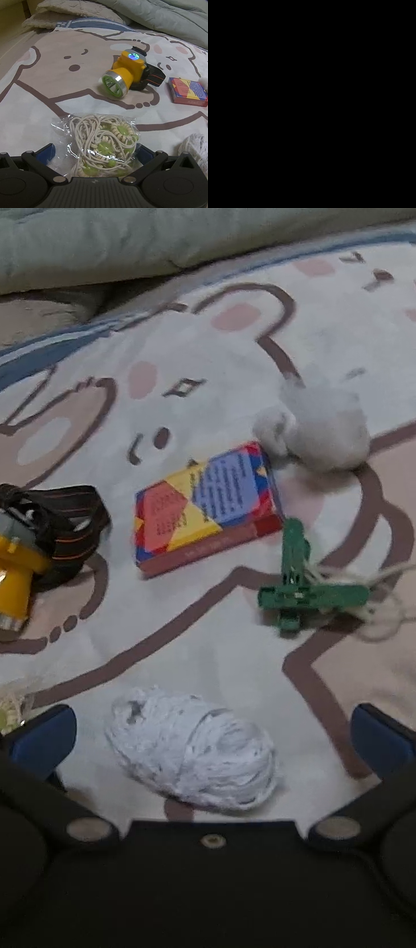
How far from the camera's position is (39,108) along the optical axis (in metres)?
0.171

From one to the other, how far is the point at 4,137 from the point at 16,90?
0.321 ft

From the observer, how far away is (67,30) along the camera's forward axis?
38.7cm

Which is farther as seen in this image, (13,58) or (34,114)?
(13,58)

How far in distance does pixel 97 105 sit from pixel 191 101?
0.596 feet

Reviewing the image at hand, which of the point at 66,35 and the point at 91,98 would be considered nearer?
the point at 91,98

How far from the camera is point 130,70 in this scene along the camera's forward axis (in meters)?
0.196

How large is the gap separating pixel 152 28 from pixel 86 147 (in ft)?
2.086

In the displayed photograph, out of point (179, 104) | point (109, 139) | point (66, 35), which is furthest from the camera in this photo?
point (66, 35)

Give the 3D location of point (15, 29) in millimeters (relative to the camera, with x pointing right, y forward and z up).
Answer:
(-574, 528, 540)

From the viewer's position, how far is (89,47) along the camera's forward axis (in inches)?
12.64

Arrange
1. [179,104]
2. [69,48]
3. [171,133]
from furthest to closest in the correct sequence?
1. [69,48]
2. [179,104]
3. [171,133]

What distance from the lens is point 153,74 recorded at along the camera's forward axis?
0.207 meters

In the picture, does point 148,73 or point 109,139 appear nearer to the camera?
point 109,139

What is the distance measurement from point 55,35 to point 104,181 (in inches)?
17.30

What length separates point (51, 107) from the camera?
175 mm

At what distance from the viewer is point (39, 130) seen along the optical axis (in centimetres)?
14.8

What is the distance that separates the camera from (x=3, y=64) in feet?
0.979

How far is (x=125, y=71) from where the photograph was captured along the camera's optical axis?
0.193 meters

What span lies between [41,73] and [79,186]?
0.787ft

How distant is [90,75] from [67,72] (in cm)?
5.0

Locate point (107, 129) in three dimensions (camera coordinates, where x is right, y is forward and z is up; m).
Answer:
(0.004, 0.136, -0.029)

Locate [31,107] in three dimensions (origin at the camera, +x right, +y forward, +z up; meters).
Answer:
(-0.118, 0.170, -0.004)
